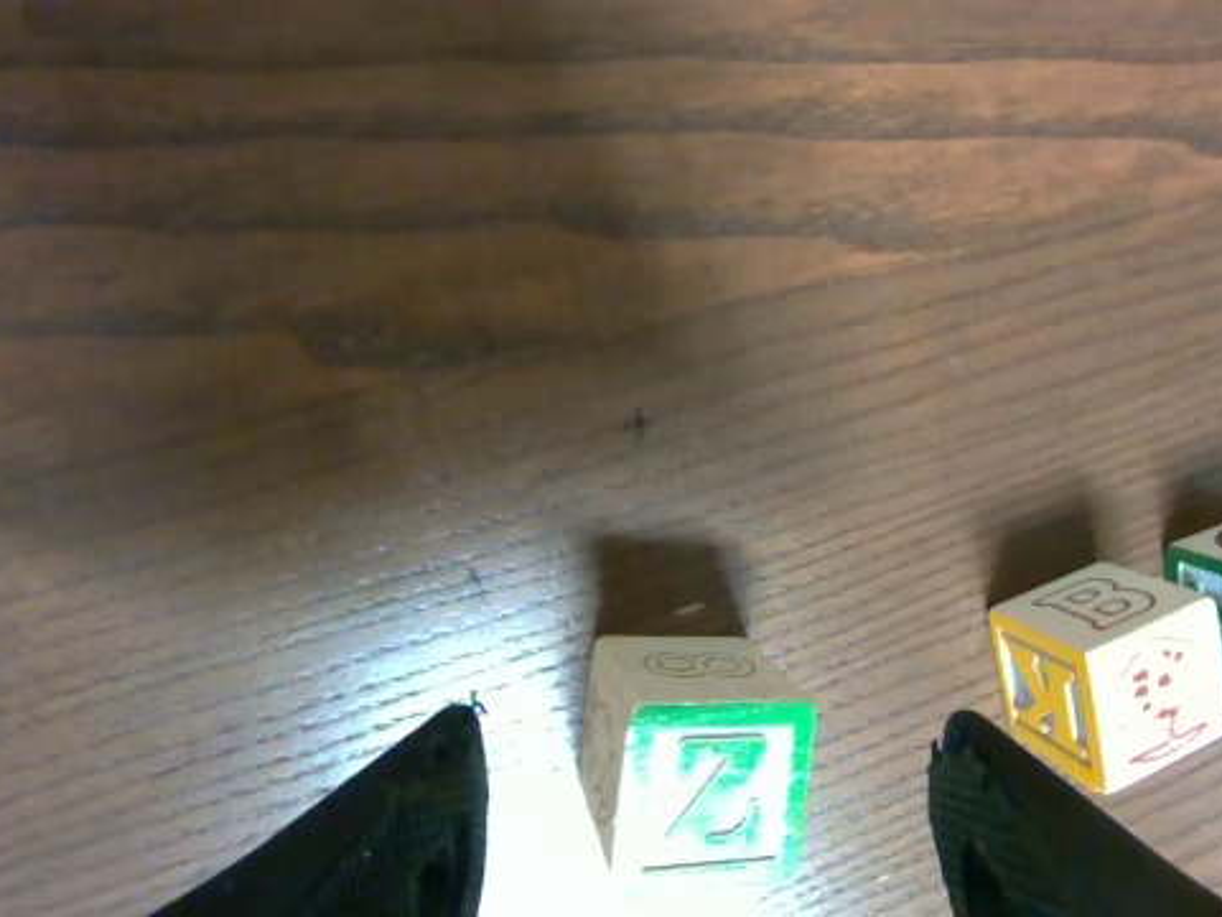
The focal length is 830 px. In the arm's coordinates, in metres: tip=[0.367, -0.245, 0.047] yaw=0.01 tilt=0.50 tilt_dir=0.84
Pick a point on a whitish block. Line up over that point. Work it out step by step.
Whitish block: pixel (701, 724)
Going straight down, the gripper lands at: (632, 663)
Error right in the image: about 0.008 m
Error up in the image: about -0.006 m
Image right, in the arm's axes = (cos(yaw), sin(yaw)) = (cos(0.01), sin(0.01)) = (1.000, 0.010)
Image up, in the arm's axes = (-sin(yaw), cos(yaw)) = (-0.010, 1.000)
Move = error right * image right + error up * image up = 0.008 * (1.000, 0.010) + (-0.006) * (-0.010, 1.000) = (0.008, -0.006) m
Target = tip + move = (0.367, -0.245) + (0.008, -0.006) = (0.375, -0.251) m
Distance to move = sqrt(0.008^2 + (-0.006)^2) = 0.010 m
Already lined up (within 0.02 m)? 0.010 < 0.02, so yes
